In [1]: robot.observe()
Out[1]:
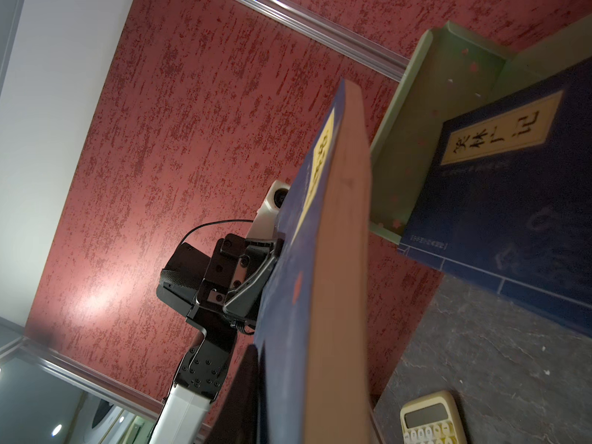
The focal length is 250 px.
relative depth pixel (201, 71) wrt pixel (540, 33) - 16.6 centimeters
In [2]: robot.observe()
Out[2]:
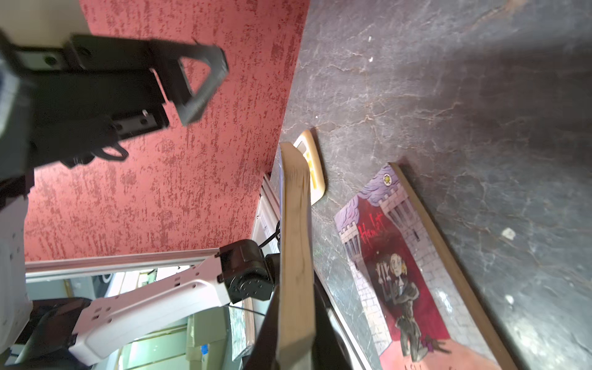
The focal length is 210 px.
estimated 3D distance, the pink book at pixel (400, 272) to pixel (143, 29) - 57.8 centimeters
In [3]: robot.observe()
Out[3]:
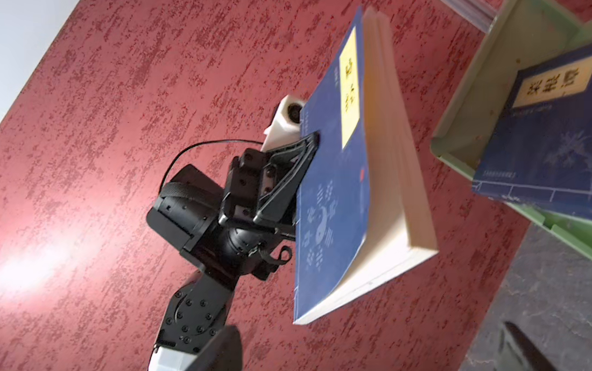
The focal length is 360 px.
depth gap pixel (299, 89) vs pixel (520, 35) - 37.6 centimeters
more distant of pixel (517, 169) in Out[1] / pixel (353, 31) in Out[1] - pixel (353, 31) in Out[1]
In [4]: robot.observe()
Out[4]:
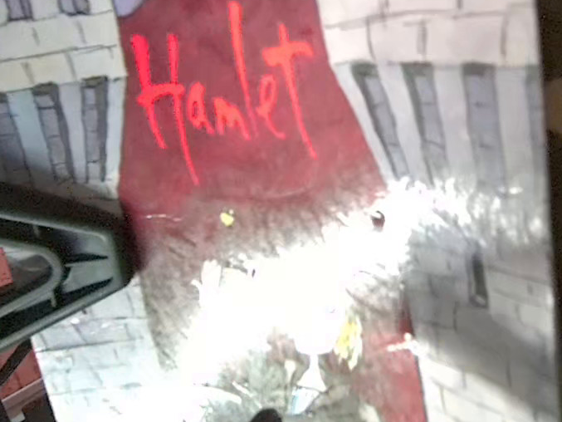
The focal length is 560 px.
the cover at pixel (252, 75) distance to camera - 10.8 centimeters
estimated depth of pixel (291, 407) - 13.7 centimeters
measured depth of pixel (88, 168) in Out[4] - 14.4 centimeters
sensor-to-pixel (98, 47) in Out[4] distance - 12.9 centimeters
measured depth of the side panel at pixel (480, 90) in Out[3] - 34.3 centimeters
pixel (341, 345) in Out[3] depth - 75.8 centimeters
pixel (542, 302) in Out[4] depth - 8.1 centimeters
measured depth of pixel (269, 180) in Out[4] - 11.6 centimeters
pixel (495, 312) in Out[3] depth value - 66.6 centimeters
